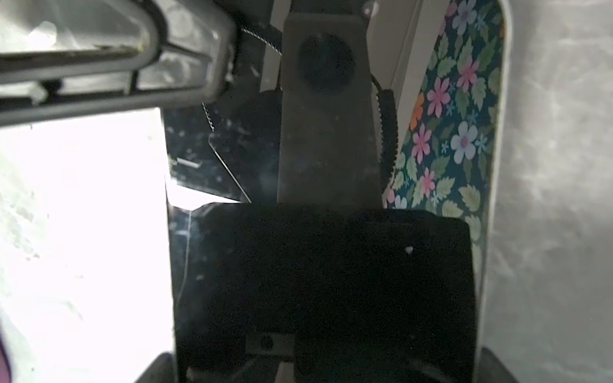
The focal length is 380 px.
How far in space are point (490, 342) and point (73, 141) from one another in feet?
0.47

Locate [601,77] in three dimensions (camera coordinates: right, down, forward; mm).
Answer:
(69, -25, 85)

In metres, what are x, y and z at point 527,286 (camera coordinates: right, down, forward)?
(0.056, 0.022, 0.096)

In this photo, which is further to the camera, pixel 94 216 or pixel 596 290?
pixel 94 216

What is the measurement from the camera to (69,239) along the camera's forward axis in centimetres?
14.2

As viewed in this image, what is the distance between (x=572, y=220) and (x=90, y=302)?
15.3cm

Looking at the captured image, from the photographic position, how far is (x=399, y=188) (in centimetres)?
9.0

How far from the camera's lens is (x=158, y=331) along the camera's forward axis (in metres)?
0.13

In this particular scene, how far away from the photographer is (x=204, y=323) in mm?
87

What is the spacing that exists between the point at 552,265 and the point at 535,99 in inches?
1.52

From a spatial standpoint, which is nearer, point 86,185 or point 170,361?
point 170,361

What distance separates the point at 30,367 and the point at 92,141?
0.09 m

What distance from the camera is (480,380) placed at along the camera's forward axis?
80 mm

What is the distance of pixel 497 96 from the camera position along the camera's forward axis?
8.8 centimetres

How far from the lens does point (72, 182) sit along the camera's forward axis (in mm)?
138

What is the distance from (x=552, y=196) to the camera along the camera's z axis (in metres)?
0.09
